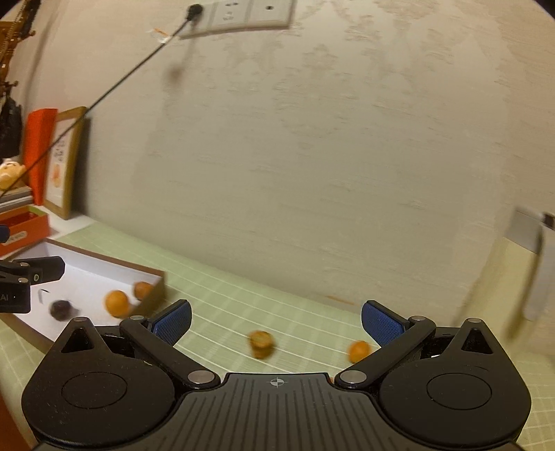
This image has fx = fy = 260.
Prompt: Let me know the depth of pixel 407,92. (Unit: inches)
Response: Its depth is about 13.2in.

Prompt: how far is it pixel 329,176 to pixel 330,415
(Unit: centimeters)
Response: Close to 41.1cm.

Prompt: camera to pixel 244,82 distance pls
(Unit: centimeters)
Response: Close to 42.0cm.

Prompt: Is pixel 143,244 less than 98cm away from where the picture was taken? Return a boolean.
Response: True

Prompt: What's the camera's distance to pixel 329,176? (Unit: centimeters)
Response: It's about 42.2cm away.

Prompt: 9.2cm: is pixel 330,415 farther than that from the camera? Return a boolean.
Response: False

